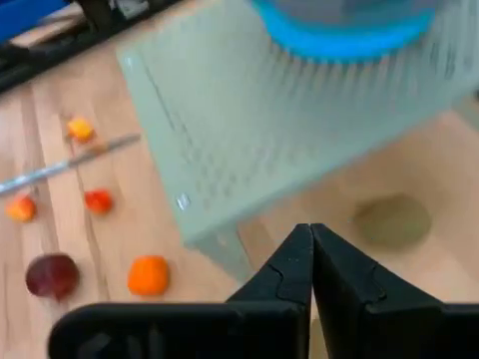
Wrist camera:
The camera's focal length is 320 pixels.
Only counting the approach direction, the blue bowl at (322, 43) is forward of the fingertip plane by 151 mm.
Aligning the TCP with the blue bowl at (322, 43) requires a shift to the right.
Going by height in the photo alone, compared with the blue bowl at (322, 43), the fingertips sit lower.
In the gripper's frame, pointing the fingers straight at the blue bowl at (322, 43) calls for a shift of 22 mm to the right and 67 mm up.
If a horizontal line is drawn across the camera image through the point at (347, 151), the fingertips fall below it.
